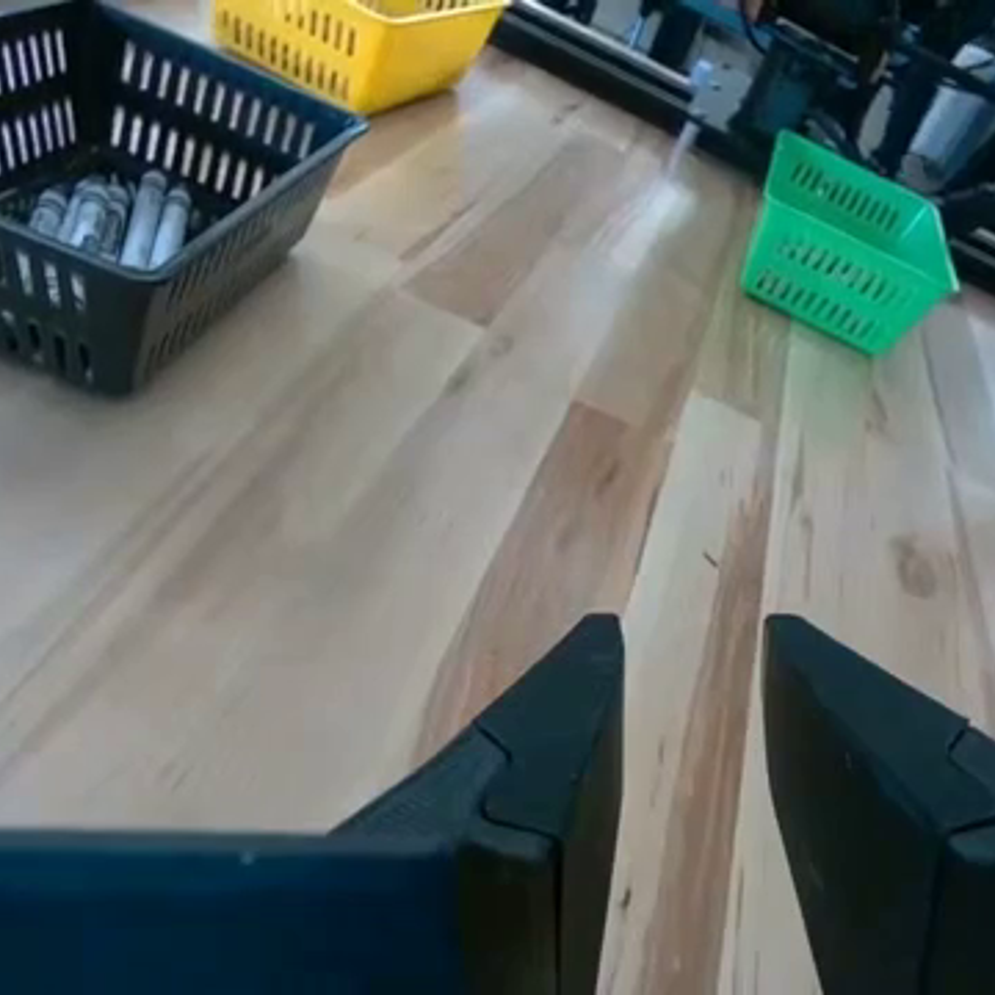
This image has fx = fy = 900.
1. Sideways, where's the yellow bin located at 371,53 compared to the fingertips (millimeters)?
132 mm to the left
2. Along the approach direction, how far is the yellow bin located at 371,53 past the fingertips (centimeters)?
38.6 cm
